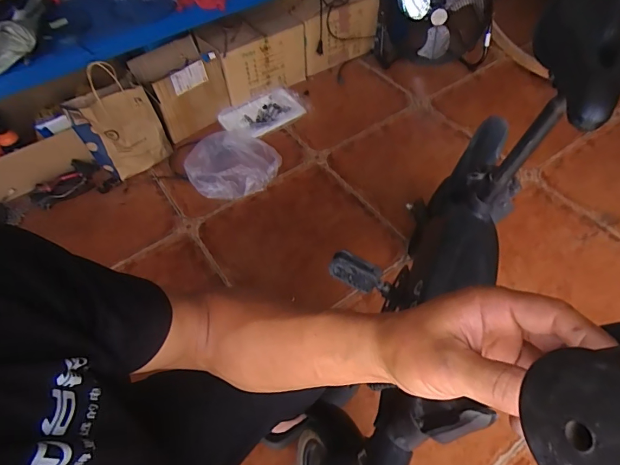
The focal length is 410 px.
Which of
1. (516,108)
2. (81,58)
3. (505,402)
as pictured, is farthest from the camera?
(516,108)

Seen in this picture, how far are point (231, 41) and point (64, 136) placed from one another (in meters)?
0.639

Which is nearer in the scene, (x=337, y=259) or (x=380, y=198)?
(x=337, y=259)

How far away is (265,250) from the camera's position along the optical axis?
4.111 feet

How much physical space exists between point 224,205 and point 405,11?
1027 millimetres

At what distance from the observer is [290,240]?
49.37 inches

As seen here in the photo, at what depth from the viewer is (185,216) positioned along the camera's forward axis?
4.158ft

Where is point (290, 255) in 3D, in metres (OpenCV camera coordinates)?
(-0.058, 0.070, 1.243)

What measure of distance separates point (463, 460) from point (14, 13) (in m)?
1.475

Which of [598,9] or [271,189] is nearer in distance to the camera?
[598,9]

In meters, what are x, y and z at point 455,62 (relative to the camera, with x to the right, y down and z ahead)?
(0.590, -0.691, 1.661)

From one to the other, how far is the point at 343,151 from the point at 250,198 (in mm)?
368

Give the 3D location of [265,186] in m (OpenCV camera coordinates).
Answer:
(-0.142, -0.147, 1.319)

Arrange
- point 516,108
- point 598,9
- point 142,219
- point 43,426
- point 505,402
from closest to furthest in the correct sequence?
1. point 505,402
2. point 43,426
3. point 598,9
4. point 142,219
5. point 516,108

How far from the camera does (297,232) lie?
125.7cm

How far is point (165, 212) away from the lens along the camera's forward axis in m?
1.284

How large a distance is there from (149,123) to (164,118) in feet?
0.213

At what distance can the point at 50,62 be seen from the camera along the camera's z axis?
1083 mm

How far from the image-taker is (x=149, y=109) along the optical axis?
1274 millimetres

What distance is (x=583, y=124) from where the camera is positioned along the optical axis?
475mm

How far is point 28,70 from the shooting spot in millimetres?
1052

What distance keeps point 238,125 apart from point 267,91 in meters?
0.190

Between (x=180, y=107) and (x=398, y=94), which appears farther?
(x=398, y=94)
